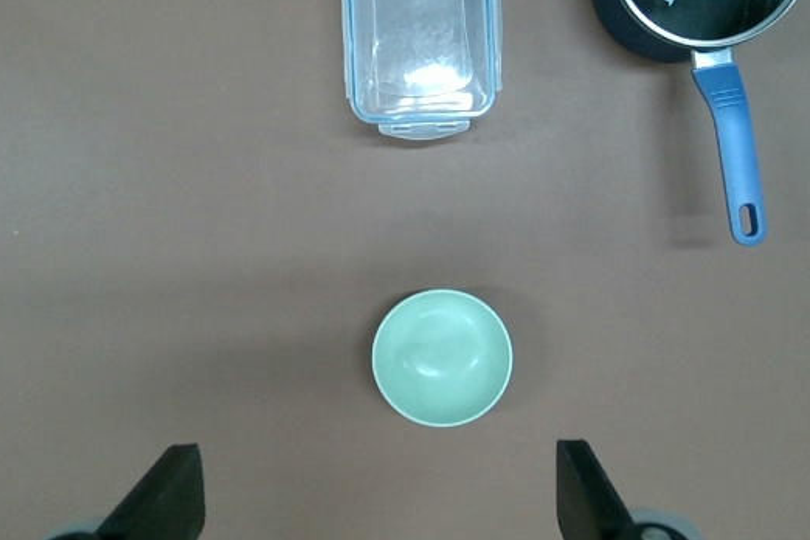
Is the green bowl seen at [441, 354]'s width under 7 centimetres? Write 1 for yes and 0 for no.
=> 0
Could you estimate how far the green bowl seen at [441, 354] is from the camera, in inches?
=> 24.1 inches.
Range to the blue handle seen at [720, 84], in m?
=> 0.526 metres.
